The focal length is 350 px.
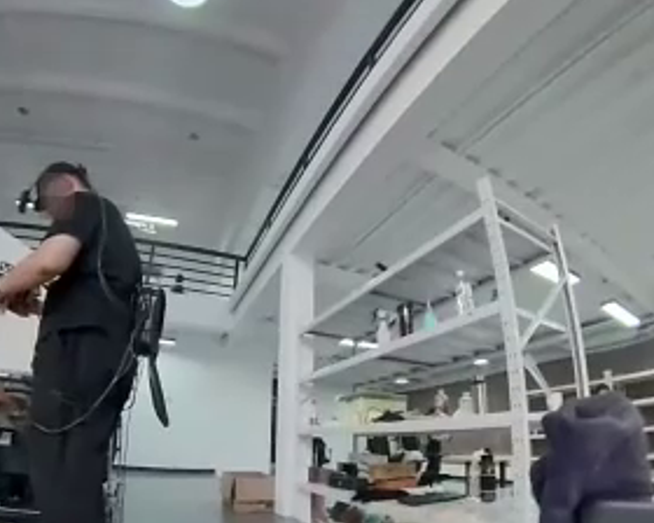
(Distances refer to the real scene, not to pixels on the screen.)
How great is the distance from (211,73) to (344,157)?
3.597m

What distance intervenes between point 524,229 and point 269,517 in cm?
257.7

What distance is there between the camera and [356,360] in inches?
81.42

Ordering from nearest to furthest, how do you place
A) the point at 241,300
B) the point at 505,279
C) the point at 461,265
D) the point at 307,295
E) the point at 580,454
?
1. the point at 580,454
2. the point at 505,279
3. the point at 461,265
4. the point at 307,295
5. the point at 241,300

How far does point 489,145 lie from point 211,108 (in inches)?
175.55

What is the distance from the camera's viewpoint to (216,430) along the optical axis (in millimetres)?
5143

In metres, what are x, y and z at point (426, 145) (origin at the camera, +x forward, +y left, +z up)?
(2.450, -0.664, 0.796)

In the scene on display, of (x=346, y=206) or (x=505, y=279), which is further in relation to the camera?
(x=346, y=206)

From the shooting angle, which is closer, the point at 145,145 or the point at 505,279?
the point at 505,279

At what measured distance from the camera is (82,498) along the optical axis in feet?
2.444

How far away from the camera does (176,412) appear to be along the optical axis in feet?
16.365

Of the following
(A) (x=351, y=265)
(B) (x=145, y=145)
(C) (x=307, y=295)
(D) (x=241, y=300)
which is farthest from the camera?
(B) (x=145, y=145)

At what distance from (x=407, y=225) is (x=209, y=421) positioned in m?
4.370

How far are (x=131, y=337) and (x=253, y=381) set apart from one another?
5.188 metres

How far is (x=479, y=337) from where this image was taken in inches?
65.26

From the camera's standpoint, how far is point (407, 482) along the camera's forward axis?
1888 mm

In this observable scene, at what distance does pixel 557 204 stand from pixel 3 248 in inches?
214.54

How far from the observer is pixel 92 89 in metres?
4.805

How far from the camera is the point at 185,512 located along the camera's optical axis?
7.069ft

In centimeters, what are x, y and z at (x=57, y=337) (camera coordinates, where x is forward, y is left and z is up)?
(90.5, 83.9, -18.8)

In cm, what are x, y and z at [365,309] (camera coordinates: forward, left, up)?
(245.4, -27.1, -32.4)

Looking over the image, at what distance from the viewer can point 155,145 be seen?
596.9cm

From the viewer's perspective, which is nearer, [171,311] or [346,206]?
[346,206]
